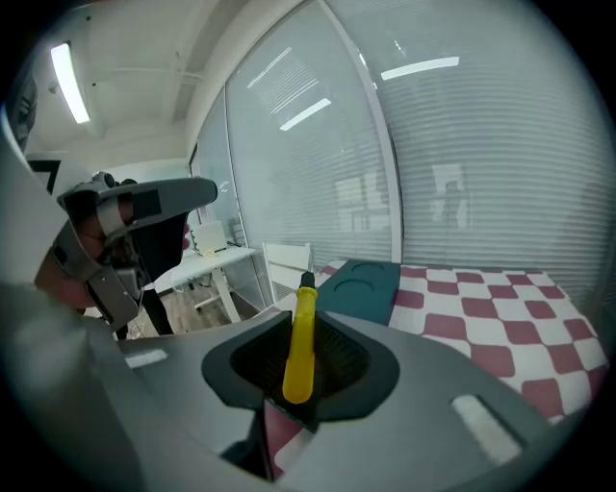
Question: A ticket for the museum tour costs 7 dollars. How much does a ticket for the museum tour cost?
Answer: 7 dollars

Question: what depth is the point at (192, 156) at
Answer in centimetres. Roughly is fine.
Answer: 175

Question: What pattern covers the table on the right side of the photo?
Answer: A red and white checkered pattern

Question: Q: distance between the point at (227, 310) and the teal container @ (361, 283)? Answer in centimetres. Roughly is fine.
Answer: 107

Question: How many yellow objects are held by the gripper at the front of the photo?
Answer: One

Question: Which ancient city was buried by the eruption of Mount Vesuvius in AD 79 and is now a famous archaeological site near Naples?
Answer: Pompeii

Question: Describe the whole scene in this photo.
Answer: A wide-angle view looks out over a grey gripper holding a yellow object with a dark tip. Behind it are a checkered surface with a flat dark teal item on it and large glass panels with blinds. On the left, another gripper-like device is visible, with a white desk and a white chair further back.

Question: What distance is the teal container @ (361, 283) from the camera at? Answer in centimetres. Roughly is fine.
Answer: 28

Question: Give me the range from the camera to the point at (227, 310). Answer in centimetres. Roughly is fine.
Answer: 95

